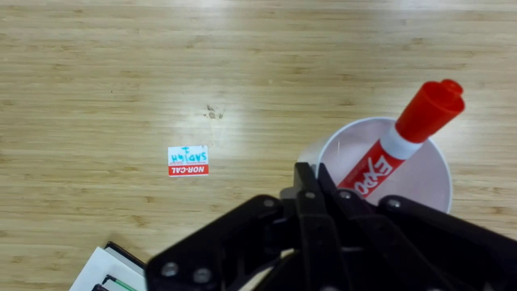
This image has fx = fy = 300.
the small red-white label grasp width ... 5.1 cm
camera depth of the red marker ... 15.4 cm
